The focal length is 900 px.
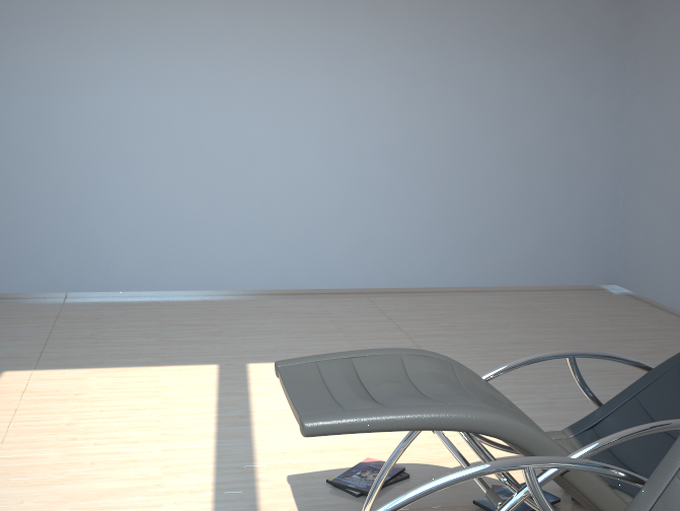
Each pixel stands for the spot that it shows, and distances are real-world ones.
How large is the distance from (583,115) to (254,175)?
288cm

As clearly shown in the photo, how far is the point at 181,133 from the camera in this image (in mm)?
7022

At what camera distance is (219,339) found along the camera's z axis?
6000 millimetres

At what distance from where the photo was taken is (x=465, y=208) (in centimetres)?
760

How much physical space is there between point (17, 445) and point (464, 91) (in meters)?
4.69

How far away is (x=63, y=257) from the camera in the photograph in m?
7.01

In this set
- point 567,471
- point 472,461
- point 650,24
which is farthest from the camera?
point 650,24

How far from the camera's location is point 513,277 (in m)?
7.80

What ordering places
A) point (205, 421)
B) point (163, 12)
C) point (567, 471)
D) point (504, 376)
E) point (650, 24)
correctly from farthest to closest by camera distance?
1. point (650, 24)
2. point (163, 12)
3. point (504, 376)
4. point (205, 421)
5. point (567, 471)

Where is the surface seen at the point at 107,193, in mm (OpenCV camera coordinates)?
(-1802, -486, 6989)

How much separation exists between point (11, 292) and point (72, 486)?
361cm

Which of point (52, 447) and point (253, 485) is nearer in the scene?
point (253, 485)

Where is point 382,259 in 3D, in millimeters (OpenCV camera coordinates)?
(357, 28, 7531)

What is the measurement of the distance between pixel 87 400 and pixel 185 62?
3147 millimetres

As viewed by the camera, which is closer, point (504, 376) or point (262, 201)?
point (504, 376)

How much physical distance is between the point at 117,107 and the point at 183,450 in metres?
3.57

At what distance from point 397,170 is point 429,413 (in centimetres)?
496

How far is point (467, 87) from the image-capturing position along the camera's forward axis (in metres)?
7.42

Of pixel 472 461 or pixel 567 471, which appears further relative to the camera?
pixel 472 461

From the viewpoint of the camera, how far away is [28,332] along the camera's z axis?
604 cm

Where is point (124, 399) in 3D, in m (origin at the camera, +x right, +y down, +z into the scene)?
(-1.13, 0.75, 4.77)

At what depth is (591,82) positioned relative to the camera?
25.0ft

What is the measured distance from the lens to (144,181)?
703 cm
